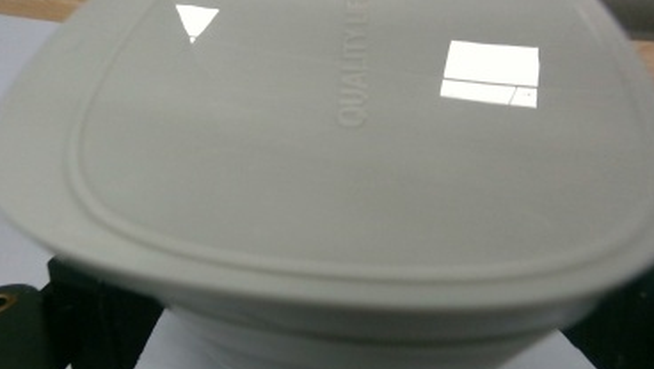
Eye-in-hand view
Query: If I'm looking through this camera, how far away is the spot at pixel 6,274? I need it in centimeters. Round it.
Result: 16
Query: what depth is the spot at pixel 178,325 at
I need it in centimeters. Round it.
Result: 15
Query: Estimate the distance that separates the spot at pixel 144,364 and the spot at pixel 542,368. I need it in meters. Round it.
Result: 0.14
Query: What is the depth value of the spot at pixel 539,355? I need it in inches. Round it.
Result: 5
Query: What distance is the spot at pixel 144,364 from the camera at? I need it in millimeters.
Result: 140
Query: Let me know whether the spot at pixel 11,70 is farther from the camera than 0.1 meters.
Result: yes
